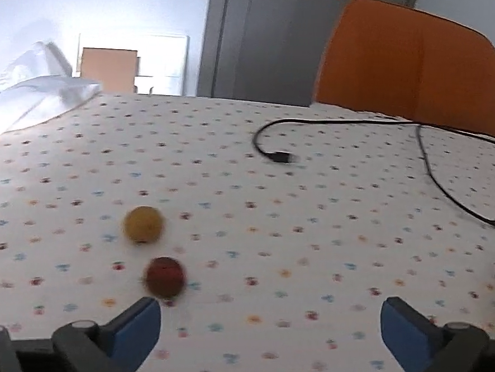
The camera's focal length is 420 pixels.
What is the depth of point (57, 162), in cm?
34.8
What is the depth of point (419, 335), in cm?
10.9
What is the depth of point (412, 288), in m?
0.301
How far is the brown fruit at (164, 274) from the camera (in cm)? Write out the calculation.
Real size ≈ 2.5 cm
Edges: (164, 257), (164, 298)
Size in the image = 298 − 257 = 41 px
Depth = focal length × real size / size in the image = 420 × 2.5 / 41 = 25.6 cm
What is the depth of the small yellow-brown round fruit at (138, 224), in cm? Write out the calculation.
Real size ≈ 2.8 cm
Edges: (123, 224), (163, 224)
Size in the image = 163 − 123 = 40 px
Depth = focal length × real size / size in the image = 420 × 2.8 / 40 = 29.4 cm
